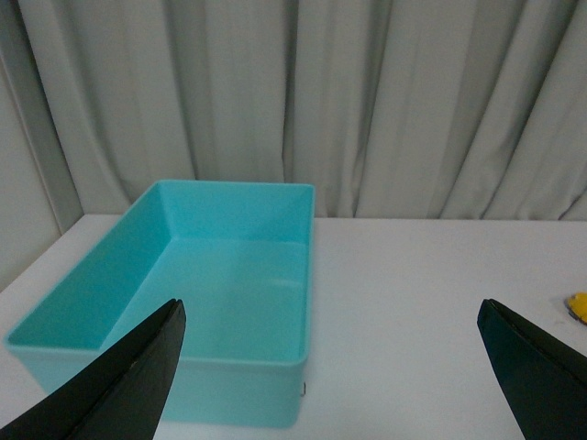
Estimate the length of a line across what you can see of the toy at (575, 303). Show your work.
Actual size ~ 3.3 cm
Endpoints: (575, 292), (575, 319)
Apparent size = 319 - 292 = 27 px
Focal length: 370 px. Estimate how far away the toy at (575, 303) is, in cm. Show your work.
Depth = focal length * actual size / apparent size = 370 * 3.3 / 27 = 45.2 cm
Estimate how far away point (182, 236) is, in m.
0.598
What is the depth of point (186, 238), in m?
0.599
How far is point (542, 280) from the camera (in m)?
0.517
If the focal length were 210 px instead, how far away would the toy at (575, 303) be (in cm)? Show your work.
Depth = focal length * actual size / apparent size = 210 * 3.3 / 27 = 25.7 cm
